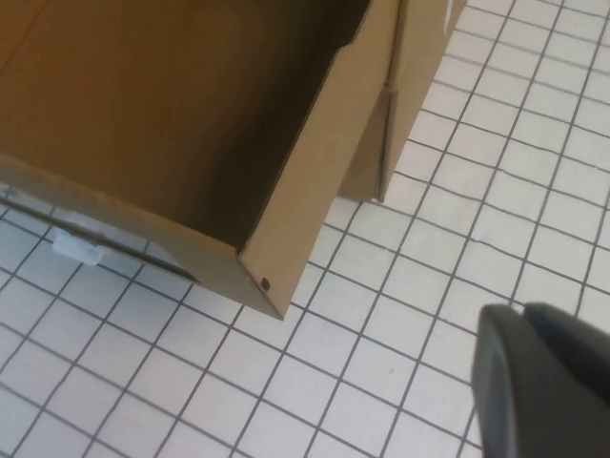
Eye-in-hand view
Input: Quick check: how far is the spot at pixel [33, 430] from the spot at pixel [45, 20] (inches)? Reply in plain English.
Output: As the crow flies, the spot at pixel [33, 430] to the spot at pixel [45, 20] is 11.9 inches.
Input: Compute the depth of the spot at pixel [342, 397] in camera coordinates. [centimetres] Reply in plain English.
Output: Seen from the camera, the spot at pixel [342, 397] lies at a depth of 43.4 centimetres.
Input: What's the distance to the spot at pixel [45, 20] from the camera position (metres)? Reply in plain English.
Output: The range from the camera to the spot at pixel [45, 20] is 0.418 metres.
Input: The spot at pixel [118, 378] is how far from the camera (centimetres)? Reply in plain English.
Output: The range from the camera to the spot at pixel [118, 378] is 45.0 centimetres.
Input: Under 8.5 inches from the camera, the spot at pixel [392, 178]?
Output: No.
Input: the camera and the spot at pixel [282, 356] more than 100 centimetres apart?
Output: No.
